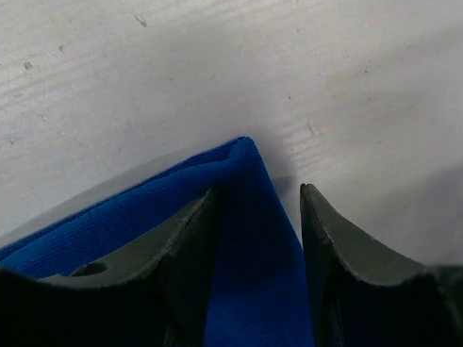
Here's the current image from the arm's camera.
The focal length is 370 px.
The blue cloth located at <259, 302> sits 54 millimetres from the gripper's fingertips.
